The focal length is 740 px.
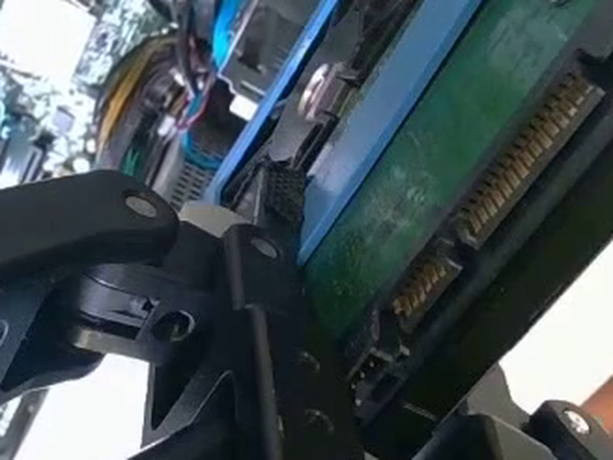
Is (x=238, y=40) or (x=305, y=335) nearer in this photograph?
(x=305, y=335)

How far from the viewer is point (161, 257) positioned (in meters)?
0.104

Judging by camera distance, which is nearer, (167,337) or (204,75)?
(167,337)

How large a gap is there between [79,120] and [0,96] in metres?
0.044

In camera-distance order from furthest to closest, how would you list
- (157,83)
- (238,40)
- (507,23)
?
(157,83)
(238,40)
(507,23)

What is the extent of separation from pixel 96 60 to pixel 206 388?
341 mm

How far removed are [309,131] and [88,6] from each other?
0.274 meters

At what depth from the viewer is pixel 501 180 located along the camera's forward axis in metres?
0.096

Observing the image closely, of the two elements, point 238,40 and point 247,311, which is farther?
point 238,40

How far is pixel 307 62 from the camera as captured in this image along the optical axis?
177 mm

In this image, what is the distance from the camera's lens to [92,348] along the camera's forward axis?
102 millimetres

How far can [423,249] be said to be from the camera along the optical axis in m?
0.102

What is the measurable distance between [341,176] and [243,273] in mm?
32

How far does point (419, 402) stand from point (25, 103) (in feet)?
1.195

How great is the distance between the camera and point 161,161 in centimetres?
36.4

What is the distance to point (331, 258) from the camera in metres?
0.122

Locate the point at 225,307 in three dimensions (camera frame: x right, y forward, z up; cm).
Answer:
(-1.1, 10.0, -1.1)

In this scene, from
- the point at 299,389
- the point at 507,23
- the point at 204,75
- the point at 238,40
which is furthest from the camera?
the point at 204,75

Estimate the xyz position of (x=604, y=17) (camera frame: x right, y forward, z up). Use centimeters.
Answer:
(3.5, 8.7, 2.5)

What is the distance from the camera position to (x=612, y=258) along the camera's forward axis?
0.490m

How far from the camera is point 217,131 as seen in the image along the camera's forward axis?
353 mm

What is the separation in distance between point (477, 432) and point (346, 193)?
0.146ft

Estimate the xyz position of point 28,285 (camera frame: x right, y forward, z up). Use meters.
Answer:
(-0.035, 0.092, -0.007)
